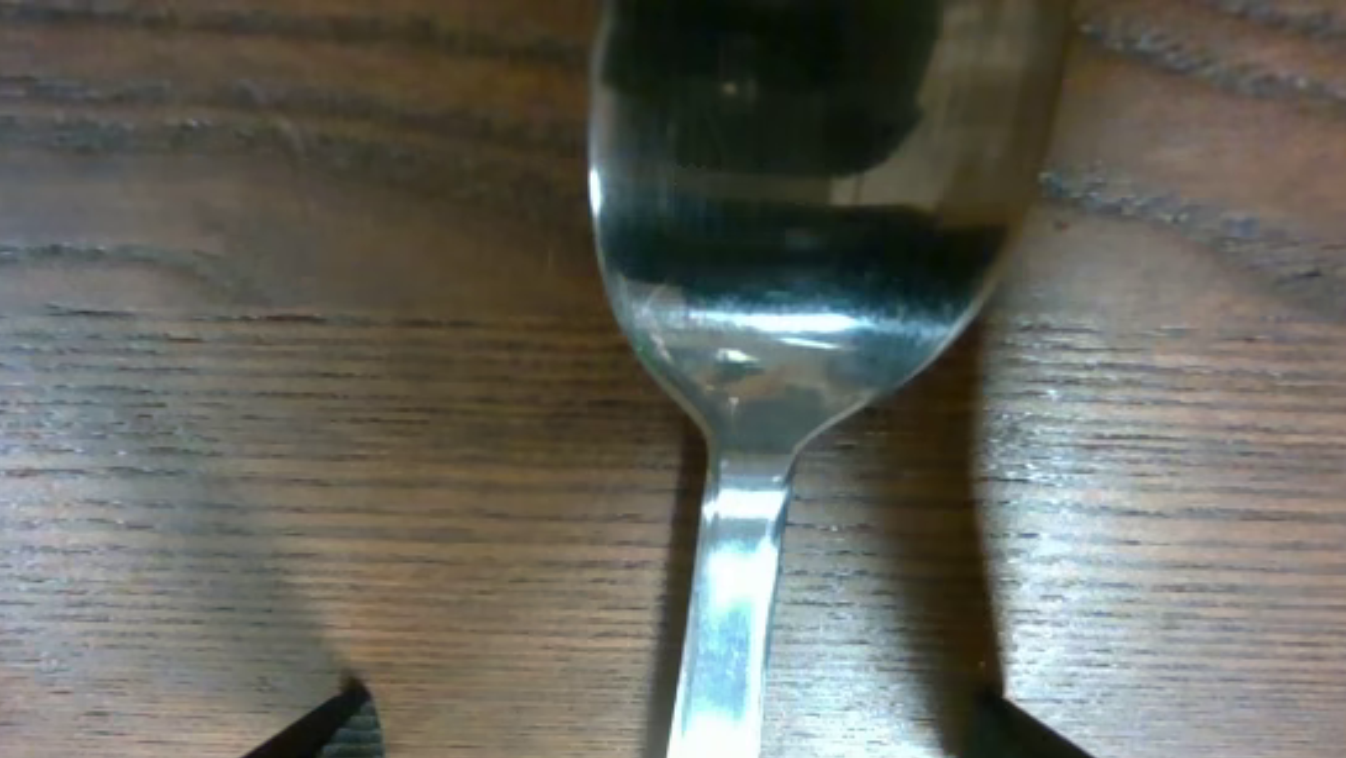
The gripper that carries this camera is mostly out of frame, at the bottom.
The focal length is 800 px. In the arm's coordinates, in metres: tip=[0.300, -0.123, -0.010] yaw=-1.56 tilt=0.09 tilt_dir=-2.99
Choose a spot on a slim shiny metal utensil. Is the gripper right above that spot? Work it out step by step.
Slim shiny metal utensil: at (818, 127)
Going straight down, the gripper lands at: (657, 735)
Gap right in the image ≈ 0.012 m
Gap up in the image ≈ 0.069 m
Image right, in the arm's axes = (cos(yaw), sin(yaw)) = (cos(-1.56), sin(-1.56)) = (0.011, -1.000)
Image up, in the arm's axes = (-sin(yaw), cos(yaw)) = (1.000, 0.011)
Move = gap right × image right + gap up × image up = 0.012 × (0.011, -1.000) + 0.069 × (1.000, 0.011) = (0.069, -0.011) m
Target = tip + move = (0.300, -0.123) + (0.069, -0.011) = (0.369, -0.134) m
Distance to move = √(0.069² + (-0.011)²) = 0.070 m
Lined up (within 0.02 m)? 0.070 ≥ 0.02, so no
